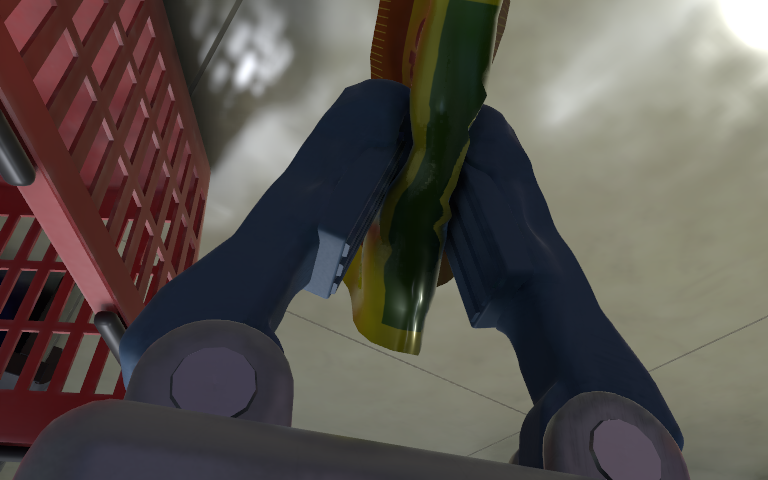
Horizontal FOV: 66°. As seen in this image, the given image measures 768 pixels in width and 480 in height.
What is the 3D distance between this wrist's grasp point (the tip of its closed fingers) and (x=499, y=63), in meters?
0.33

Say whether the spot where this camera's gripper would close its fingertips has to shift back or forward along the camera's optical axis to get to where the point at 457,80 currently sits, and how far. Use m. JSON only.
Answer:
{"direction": "back", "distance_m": 0.028}

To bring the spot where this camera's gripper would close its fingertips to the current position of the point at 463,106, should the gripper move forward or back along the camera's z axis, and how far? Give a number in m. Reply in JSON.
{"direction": "back", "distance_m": 0.027}

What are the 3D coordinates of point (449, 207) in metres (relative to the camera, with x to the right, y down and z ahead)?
(0.011, -0.006, 0.102)

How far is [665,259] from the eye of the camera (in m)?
0.56

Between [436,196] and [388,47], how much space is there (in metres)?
0.04

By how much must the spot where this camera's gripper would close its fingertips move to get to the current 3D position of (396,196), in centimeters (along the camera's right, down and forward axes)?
(-0.5, 1.4, -2.0)

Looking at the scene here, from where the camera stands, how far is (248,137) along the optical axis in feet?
1.59

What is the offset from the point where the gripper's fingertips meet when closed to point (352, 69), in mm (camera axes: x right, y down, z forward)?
(-30, -104, 313)

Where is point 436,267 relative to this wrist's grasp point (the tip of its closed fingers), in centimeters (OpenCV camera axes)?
(0.2, 2.7, -1.4)

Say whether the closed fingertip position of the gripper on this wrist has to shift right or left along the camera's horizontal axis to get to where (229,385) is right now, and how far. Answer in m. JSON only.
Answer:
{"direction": "left", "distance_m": 0.024}

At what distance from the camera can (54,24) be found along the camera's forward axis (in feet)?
0.82

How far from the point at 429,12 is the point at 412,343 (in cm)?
5.9

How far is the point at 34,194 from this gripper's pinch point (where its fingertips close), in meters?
0.17

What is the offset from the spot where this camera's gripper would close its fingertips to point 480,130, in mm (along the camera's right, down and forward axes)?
(10, 2, -15)

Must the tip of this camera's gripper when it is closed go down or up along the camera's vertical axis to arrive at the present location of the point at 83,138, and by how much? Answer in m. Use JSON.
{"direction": "up", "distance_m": 0.025}

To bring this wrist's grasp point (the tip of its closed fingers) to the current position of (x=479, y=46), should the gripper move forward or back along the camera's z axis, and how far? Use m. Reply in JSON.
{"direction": "back", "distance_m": 0.029}

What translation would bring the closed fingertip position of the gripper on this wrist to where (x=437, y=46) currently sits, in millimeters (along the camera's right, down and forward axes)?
(1, -8, -30)

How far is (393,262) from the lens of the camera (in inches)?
4.17
